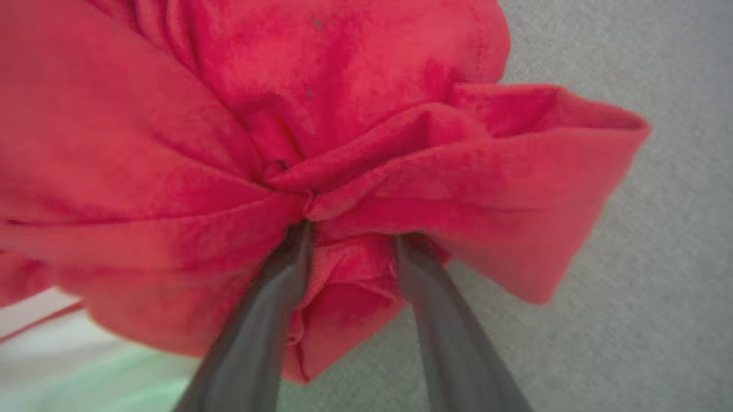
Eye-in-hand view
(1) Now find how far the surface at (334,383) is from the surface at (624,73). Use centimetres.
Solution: 16.9
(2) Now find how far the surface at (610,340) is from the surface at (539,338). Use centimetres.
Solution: 2.7
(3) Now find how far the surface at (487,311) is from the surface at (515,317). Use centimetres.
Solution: 1.0
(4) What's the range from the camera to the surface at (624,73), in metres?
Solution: 0.114
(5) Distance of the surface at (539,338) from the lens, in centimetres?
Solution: 9.6
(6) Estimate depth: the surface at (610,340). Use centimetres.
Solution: 9.6
